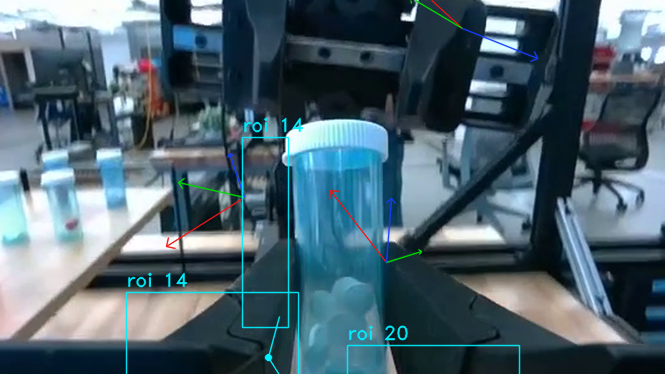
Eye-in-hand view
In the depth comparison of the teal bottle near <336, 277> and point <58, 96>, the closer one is the teal bottle near <336, 277>.
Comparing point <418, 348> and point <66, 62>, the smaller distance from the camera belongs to point <418, 348>.
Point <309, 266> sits 0.10 meters from the camera.
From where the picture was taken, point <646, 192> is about 3.59 meters away.
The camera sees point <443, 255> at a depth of 0.63 meters.
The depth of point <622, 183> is 3.60 meters.
